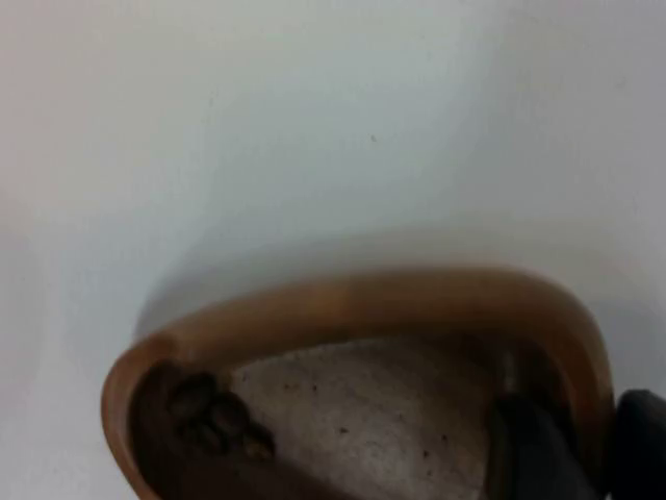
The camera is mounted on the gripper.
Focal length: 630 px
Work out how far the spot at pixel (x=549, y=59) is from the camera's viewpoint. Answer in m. Somewhere near 0.126 metres.
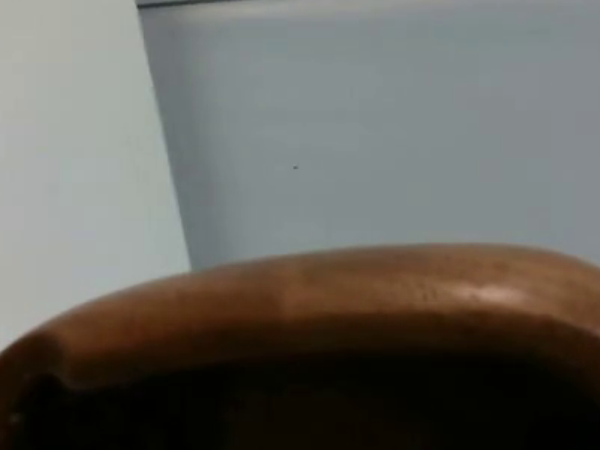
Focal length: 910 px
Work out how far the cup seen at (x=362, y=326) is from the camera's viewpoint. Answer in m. Somewhere near 0.109 metres.
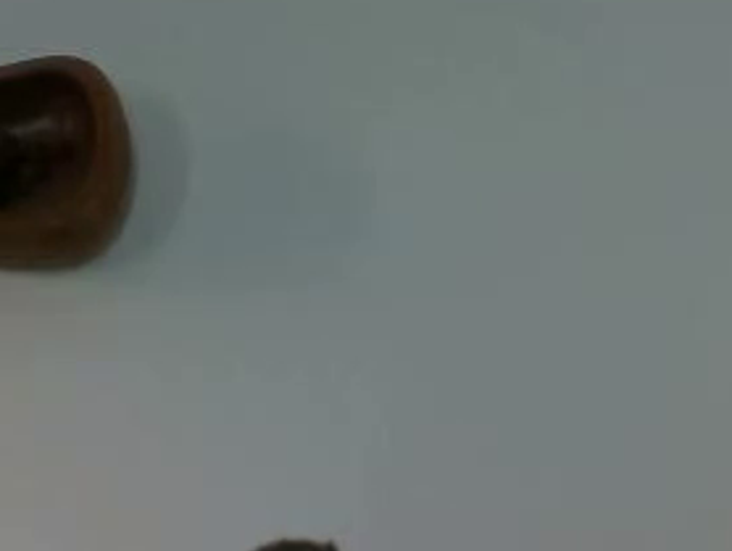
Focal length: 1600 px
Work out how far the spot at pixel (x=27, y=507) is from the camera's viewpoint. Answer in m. Somewhere near 0.443 metres.
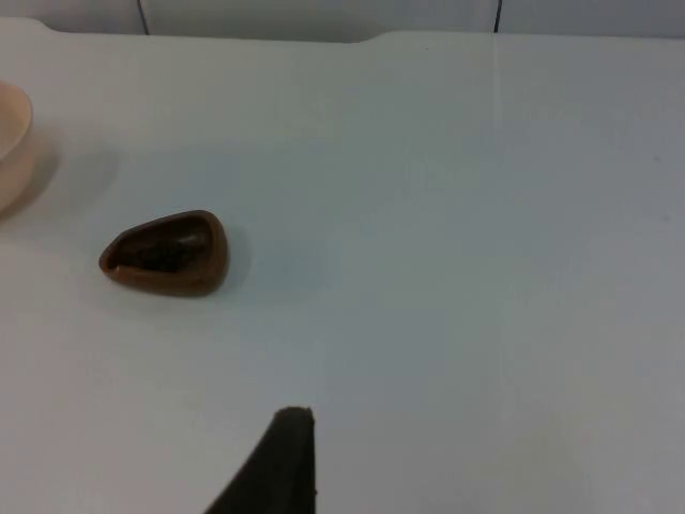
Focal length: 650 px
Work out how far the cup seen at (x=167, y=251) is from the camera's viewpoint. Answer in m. Somewhere near 0.487 metres.
